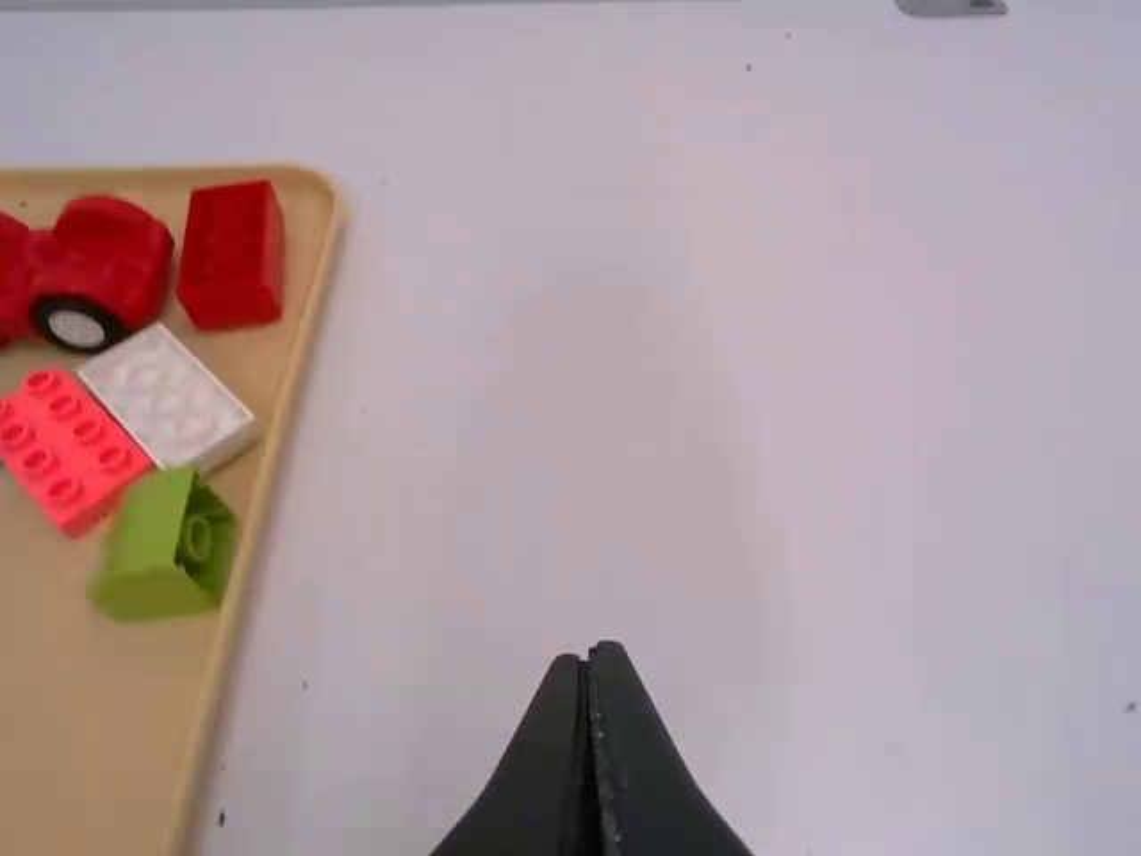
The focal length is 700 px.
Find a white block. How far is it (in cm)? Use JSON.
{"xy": [172, 396], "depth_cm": 23.0}
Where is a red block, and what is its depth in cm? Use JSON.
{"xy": [234, 255], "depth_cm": 24.7}
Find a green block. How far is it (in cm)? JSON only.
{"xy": [172, 546], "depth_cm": 18.4}
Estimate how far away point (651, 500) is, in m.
0.229
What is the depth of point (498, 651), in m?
0.200
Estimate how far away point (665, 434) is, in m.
0.244
